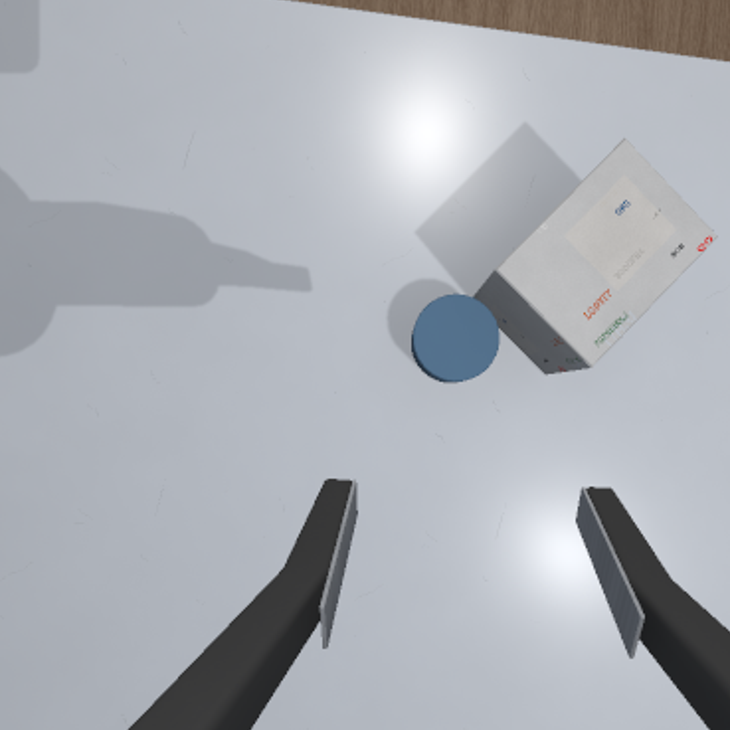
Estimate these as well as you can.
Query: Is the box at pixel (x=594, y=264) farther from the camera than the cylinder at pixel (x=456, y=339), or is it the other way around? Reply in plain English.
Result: Of the box at pixel (x=594, y=264) and the cylinder at pixel (x=456, y=339), the one with the larger depth is the cylinder.
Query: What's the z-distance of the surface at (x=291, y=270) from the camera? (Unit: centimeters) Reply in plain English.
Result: The surface at (x=291, y=270) sits 31.5 cm from the camera.
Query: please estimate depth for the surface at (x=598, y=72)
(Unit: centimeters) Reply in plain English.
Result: Seen from the camera, the surface at (x=598, y=72) lies at a depth of 31.3 cm.
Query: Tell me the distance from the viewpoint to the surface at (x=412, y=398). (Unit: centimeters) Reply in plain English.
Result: Looking through the camera, the surface at (x=412, y=398) is about 30.6 cm away.
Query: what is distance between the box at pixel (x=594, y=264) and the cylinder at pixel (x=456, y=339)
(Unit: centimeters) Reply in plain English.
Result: The direct distance between the box at pixel (x=594, y=264) and the cylinder at pixel (x=456, y=339) works out to 8.0 cm.
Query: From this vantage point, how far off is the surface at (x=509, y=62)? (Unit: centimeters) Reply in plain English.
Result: The surface at (x=509, y=62) is at a depth of 31.6 cm.
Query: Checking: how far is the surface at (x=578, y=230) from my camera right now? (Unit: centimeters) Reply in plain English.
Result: The surface at (x=578, y=230) is at a depth of 23.3 cm.
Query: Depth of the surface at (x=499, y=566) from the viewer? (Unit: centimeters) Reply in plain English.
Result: The depth at the surface at (x=499, y=566) is 29.7 cm.
